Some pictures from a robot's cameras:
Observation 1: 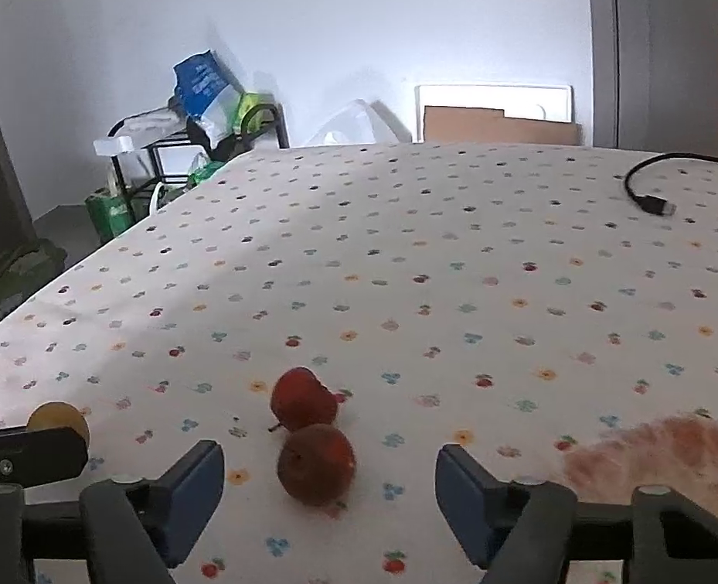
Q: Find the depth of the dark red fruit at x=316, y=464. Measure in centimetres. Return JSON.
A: {"result_cm": 17.3}
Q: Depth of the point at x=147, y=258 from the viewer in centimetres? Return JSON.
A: {"result_cm": 36.3}
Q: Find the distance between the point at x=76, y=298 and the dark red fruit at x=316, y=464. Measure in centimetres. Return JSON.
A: {"result_cm": 22.8}
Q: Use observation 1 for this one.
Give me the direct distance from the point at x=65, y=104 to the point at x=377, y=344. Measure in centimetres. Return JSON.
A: {"result_cm": 244.3}
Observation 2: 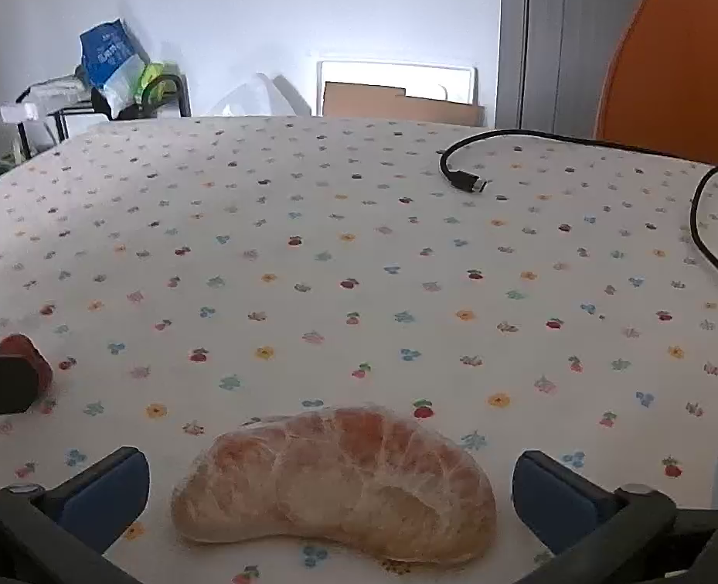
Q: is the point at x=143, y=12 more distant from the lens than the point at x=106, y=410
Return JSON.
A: {"result": true}
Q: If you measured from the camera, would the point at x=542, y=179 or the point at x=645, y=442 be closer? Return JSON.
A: {"result": "point at x=645, y=442"}
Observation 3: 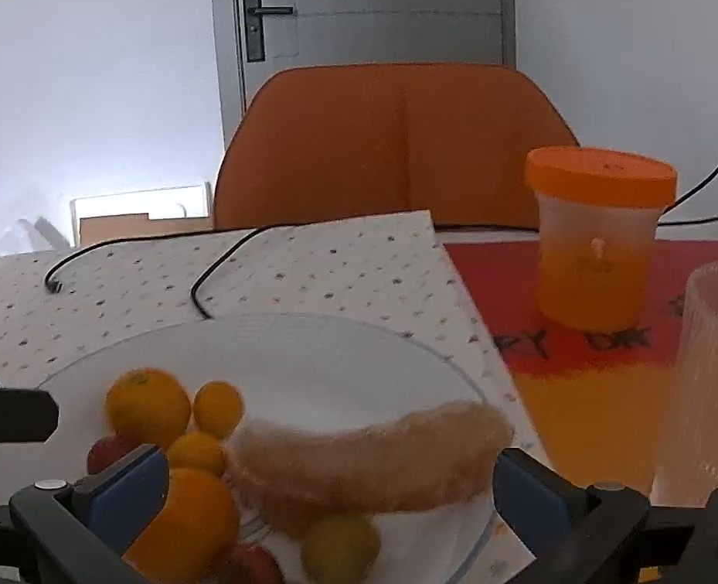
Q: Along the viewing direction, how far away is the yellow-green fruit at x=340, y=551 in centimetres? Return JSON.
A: {"result_cm": 17.0}
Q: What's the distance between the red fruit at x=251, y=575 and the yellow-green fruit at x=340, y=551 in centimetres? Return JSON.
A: {"result_cm": 2.9}
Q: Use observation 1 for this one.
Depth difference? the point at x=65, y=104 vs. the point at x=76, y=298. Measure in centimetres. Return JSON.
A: {"result_cm": 184.2}
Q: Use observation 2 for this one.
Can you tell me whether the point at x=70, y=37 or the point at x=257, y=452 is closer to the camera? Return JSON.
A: {"result": "point at x=257, y=452"}
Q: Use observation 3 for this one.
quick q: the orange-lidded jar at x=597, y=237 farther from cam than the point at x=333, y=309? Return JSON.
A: {"result": false}
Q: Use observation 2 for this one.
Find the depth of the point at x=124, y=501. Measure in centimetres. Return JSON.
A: {"result_cm": 11.0}
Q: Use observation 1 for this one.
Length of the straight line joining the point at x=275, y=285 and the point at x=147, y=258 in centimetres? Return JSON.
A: {"result_cm": 11.1}
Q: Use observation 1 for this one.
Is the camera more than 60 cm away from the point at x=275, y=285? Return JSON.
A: {"result": false}
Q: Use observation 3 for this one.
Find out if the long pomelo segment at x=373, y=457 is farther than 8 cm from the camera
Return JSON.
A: {"result": true}
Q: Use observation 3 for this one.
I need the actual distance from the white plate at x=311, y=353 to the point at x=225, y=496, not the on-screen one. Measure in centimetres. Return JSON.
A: {"result_cm": 10.8}
